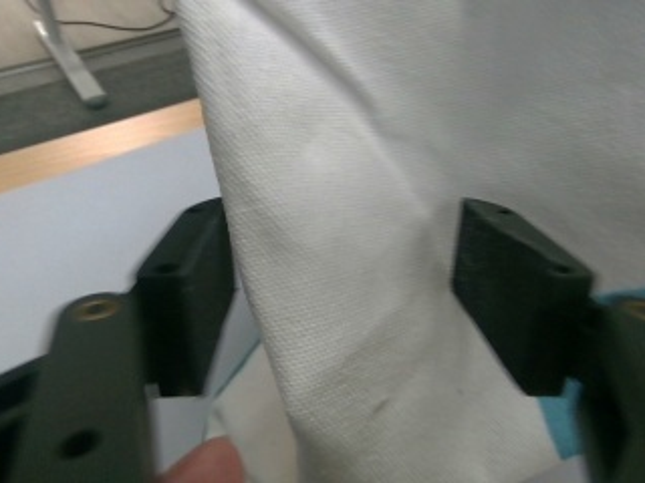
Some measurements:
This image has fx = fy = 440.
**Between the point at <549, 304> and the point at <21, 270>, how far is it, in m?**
0.297 m

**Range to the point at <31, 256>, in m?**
0.275 m

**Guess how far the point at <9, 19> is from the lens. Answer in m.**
1.527 m

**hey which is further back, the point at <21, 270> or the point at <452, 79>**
the point at <21, 270>

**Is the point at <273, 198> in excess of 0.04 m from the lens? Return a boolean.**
true

